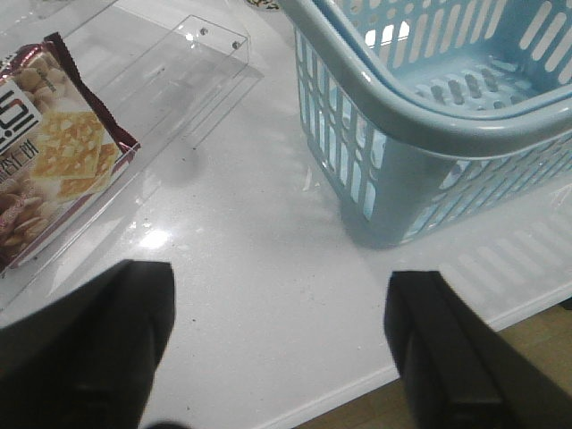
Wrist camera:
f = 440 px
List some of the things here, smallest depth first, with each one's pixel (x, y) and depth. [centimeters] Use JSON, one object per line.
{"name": "light blue plastic basket", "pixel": [422, 116], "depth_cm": 19.8}
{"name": "brown snack package", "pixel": [61, 147], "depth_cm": 34.0}
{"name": "clear plastic tray", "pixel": [155, 79], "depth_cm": 48.4}

